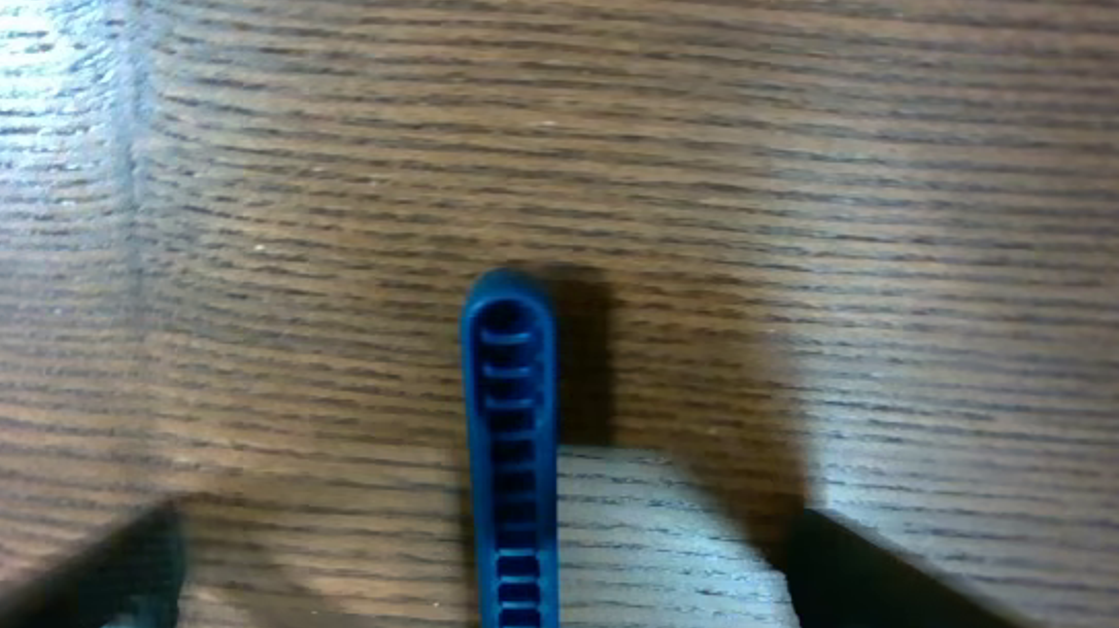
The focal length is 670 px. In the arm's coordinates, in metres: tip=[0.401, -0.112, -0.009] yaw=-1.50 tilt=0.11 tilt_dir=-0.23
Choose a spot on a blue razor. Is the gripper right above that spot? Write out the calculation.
Blue razor: at (512, 406)
Spot straight below the gripper: (499, 535)
Gap right in the picture ≈ 0.001 m
Gap up in the picture ≈ 0.026 m
Picture right, in the arm's axes = (cos(yaw), sin(yaw)) = (cos(-1.50), sin(-1.50)) = (0.071, -0.997)
Picture up, in the arm's axes = (-sin(yaw), cos(yaw)) = (0.997, 0.071)
Move = gap right × picture right + gap up × picture up = 0.001 × (0.071, -0.997) + 0.026 × (0.997, 0.071) = (0.026, 0.001) m
New position = tip + move = (0.401, -0.112) + (0.026, 0.001) = (0.427, -0.111) m
Length of the move = √(0.026² + 0.001²) = 0.026 m
Lined up (within 0.02 m)? 0.026 ≥ 0.02, so no
